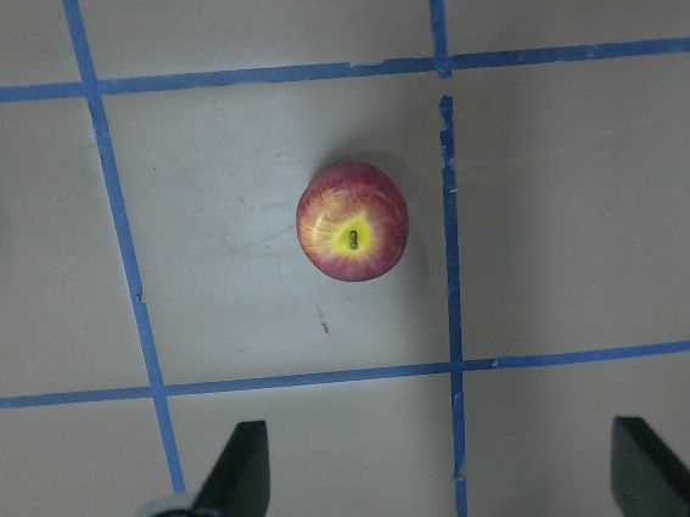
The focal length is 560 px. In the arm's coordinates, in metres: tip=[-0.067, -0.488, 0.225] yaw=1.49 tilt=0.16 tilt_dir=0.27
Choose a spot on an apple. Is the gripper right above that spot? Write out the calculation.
Apple: pixel (353, 214)
Spot straight below the gripper: (395, 235)
Gap right in the image ≈ -0.026 m
Gap up in the image ≈ 0.015 m
Image right, in the arm's axes = (cos(yaw), sin(yaw)) = (cos(1.49), sin(1.49)) = (0.081, 0.997)
Image up, in the arm's axes = (-sin(yaw), cos(yaw)) = (-0.997, 0.081)
Move = gap right · image right + gap up · image up = -0.026 · (0.081, 0.997) + 0.015 · (-0.997, 0.081) = (-0.017, -0.025) m
Goal = tip + move = (-0.067, -0.488) + (-0.017, -0.025) = (-0.084, -0.513) m
Distance to move = √((-0.017)² + (-0.025)²) = 0.030 m
Lined up (within 0.02 m)? 0.030 ≥ 0.02, so no
